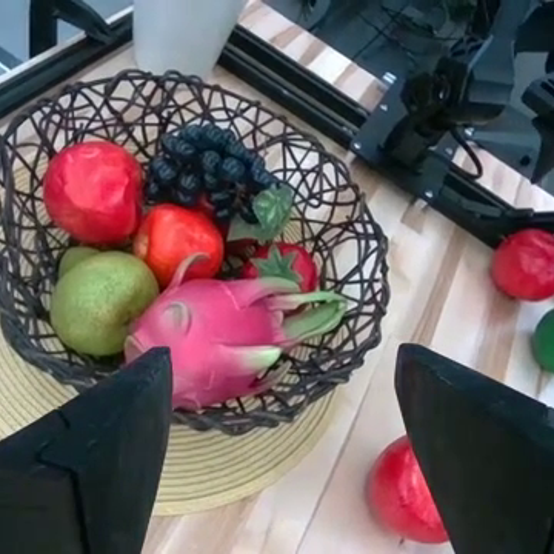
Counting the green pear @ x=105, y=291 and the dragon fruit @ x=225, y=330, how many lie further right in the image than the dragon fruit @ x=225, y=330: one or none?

none

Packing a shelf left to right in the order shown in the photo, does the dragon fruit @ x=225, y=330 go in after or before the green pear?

after

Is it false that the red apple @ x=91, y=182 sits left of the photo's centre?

no

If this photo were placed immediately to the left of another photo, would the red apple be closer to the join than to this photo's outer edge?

no

